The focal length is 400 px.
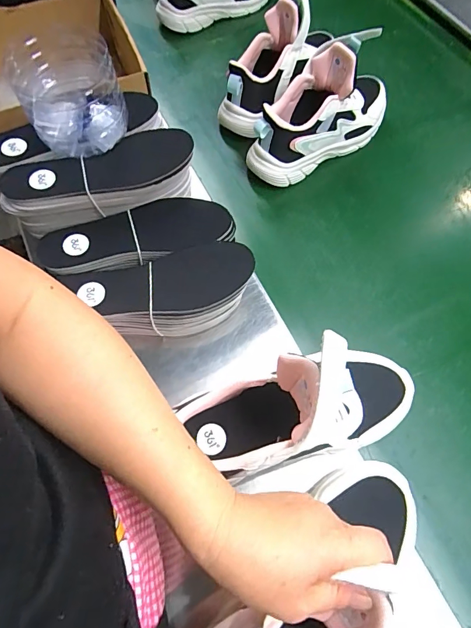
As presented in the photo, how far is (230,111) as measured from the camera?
1.894 ft

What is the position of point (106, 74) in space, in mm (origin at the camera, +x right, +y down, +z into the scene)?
(-141, -263, 423)

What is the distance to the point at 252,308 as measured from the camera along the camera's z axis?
464 mm

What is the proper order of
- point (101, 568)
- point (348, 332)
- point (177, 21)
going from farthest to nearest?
point (177, 21)
point (348, 332)
point (101, 568)

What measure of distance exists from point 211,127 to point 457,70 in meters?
0.434

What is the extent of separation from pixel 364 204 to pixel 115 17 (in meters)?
0.453

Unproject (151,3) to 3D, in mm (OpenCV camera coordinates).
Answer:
(-166, -612, 749)

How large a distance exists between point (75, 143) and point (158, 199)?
10.8 centimetres

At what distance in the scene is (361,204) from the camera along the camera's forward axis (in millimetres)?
573

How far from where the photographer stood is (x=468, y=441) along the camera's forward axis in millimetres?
441

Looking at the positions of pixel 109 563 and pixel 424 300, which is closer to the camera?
pixel 109 563

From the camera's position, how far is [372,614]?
25.3cm

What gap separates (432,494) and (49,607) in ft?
1.208

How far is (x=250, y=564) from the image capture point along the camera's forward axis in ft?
0.752

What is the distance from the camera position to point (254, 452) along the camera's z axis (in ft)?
1.010

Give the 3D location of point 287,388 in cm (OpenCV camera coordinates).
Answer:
(4.4, 6.2, 34.3)

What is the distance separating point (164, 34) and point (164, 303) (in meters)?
0.597

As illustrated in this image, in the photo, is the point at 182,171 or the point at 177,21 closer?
the point at 182,171

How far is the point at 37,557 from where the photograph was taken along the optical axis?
0.189 metres

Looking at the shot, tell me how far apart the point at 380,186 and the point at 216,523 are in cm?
53.3

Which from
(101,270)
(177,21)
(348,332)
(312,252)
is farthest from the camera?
(177,21)

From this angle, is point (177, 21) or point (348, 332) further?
point (177, 21)

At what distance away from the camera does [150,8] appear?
0.732 metres
